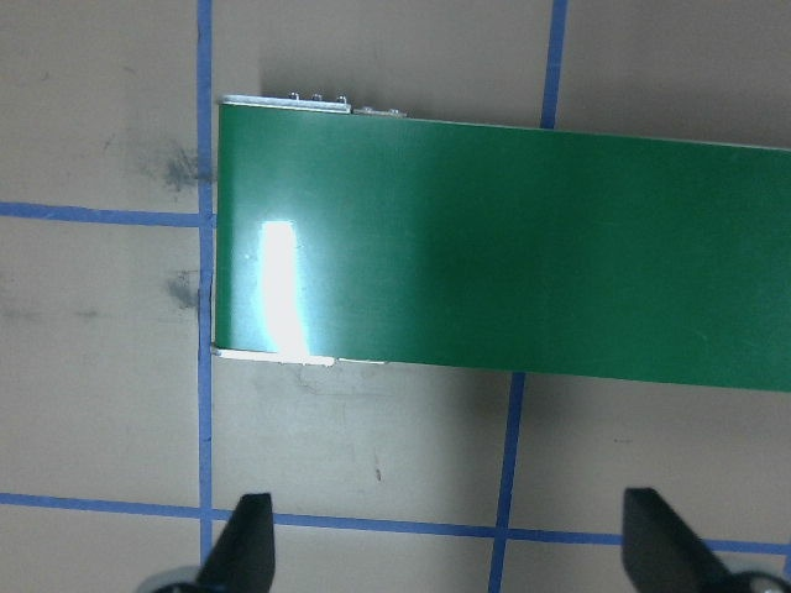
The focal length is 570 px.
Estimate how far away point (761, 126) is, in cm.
40.0
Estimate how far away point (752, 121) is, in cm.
40.0
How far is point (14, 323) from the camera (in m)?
0.432
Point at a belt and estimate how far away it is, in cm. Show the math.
Pixel: (494, 247)
Edge pixels: (495, 369), (515, 129)
Size in the image = √((515 - 495)² + (369 - 129)²) = 241 px
Real size ≈ 14.9 cm
Depth = focal length × real size / size in the image = 570 × 14.9 / 241 = 35.2 cm
